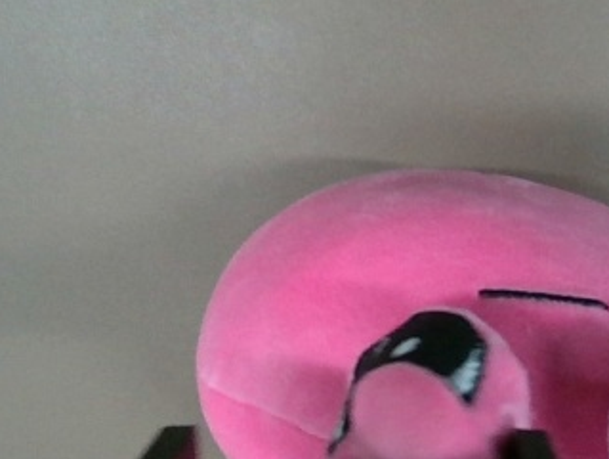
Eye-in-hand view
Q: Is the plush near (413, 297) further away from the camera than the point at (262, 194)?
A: No
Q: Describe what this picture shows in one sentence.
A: A pink plush toy with black and white stitched details lies on a plain greyish-beige surface, partly cut off by the edge of the picture, with dark gripper tips at the bottom.
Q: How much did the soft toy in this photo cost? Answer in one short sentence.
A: The photo can't show what the toy cost.
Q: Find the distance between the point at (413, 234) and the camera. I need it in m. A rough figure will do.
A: 0.21
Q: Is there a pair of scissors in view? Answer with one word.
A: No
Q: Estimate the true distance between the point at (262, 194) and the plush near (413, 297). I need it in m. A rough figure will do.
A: 0.13
